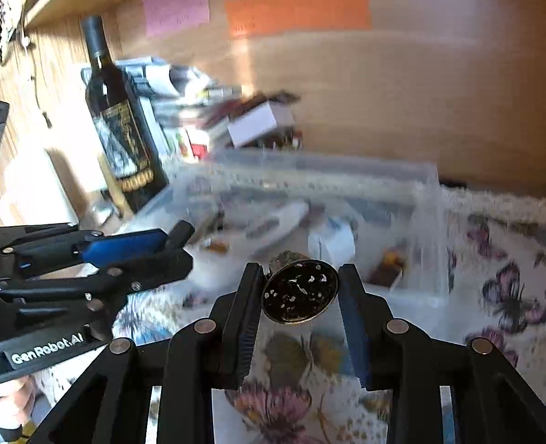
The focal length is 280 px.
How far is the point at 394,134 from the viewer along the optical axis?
353 millimetres

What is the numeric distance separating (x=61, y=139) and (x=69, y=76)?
0.110 metres

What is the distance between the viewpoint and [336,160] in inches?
10.96

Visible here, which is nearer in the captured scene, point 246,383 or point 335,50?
point 246,383

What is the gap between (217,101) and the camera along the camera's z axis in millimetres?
344

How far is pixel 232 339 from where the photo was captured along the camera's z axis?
0.251 ft

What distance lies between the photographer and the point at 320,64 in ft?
1.101

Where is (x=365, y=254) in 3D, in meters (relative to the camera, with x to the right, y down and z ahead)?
(0.089, 0.032, 0.264)

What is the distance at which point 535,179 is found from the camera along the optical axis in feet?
0.914

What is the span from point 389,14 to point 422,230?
10.29 inches

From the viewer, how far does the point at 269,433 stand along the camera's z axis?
0.501ft

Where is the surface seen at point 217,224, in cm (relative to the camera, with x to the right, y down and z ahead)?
(-6.4, 0.3, 32.5)

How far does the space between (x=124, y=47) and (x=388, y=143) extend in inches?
20.49

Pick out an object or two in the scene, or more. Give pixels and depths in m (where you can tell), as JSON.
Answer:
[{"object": "box", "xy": [430, 194]}, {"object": "butterfly-print cloth", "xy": [537, 291], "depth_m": 0.174}]

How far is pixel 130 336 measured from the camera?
22.6 centimetres

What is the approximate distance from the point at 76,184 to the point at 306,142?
0.406m

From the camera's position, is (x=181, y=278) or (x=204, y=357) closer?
(x=204, y=357)

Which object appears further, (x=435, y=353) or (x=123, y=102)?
(x=123, y=102)
